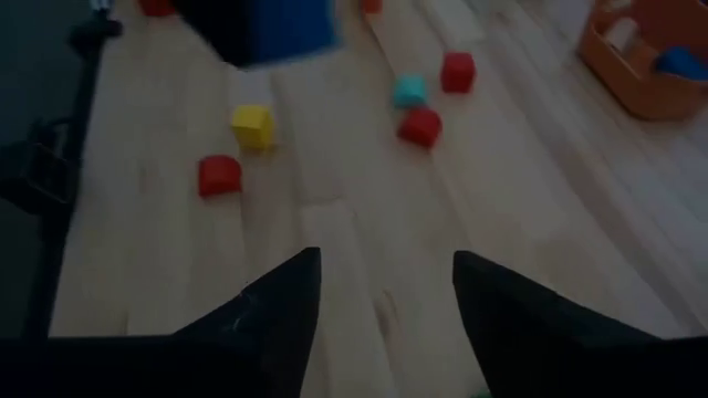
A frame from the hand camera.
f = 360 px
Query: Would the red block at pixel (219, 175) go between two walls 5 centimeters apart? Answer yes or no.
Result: Yes.
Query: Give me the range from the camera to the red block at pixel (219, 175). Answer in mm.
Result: 319 millimeters.
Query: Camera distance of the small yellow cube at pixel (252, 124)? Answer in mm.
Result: 336 millimeters.
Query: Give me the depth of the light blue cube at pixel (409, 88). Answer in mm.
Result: 376 millimeters.
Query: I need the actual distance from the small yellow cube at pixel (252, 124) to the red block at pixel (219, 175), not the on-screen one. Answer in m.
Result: 0.057 meters.
